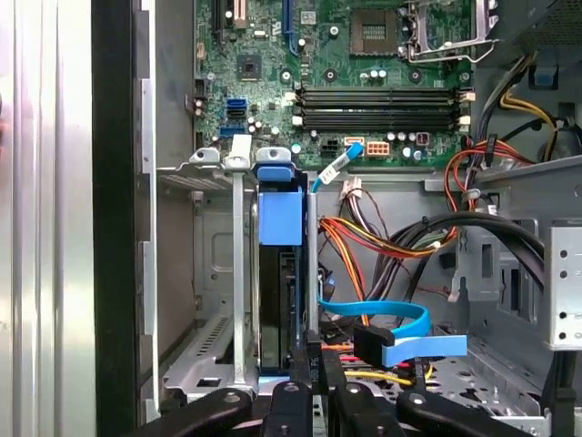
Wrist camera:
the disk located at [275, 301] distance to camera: 0.184m
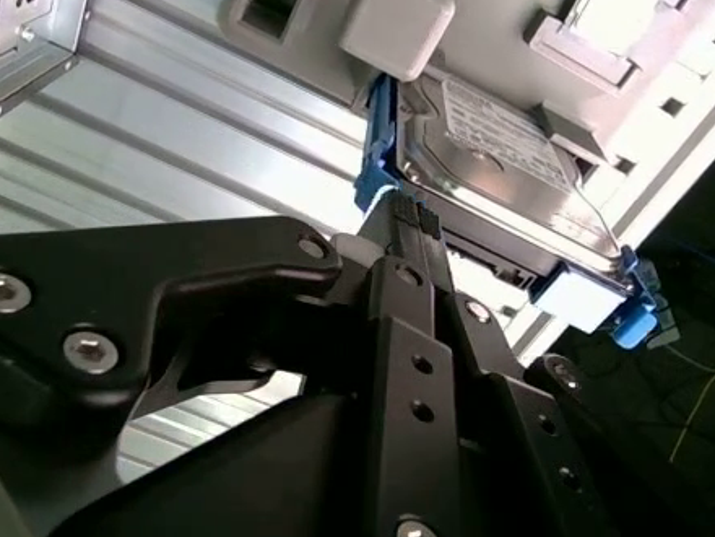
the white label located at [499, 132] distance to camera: 0.285m
